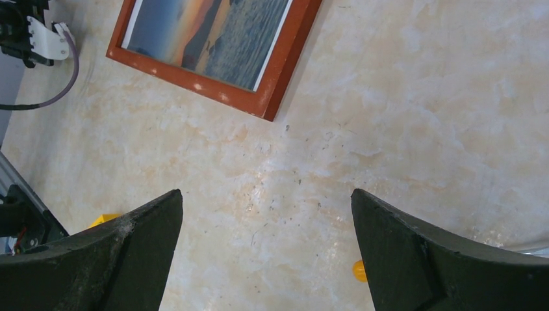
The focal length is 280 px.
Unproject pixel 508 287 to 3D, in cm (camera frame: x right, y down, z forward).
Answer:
(4.3, 2.5, 5.1)

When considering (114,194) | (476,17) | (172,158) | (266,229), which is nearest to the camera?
(476,17)

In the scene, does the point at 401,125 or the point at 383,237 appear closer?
the point at 383,237

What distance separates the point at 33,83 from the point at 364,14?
2.385ft

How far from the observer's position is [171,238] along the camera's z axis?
5.12 inches

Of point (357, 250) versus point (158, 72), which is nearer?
point (357, 250)

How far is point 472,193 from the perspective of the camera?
8.01 inches

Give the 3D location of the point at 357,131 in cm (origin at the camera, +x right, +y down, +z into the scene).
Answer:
(7.4, -2.2, 25.2)

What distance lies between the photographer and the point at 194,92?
1.126 feet

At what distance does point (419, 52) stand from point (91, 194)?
0.50m

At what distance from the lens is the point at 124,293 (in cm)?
8.8

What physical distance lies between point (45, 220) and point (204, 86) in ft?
1.43

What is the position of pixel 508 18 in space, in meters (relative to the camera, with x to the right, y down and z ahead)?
(0.173, -0.101, 0.206)

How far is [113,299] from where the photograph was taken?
0.270 ft

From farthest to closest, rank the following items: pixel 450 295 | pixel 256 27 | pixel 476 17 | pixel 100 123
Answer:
pixel 100 123 → pixel 256 27 → pixel 476 17 → pixel 450 295

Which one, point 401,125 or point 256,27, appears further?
point 256,27

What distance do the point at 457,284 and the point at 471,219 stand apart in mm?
170

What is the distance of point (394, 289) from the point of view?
0.320 feet

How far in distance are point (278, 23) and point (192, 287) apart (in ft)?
1.01

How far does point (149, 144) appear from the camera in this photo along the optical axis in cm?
39.4

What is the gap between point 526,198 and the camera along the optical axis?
0.19 m

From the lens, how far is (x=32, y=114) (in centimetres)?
60.7

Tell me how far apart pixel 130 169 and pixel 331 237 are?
0.31 metres
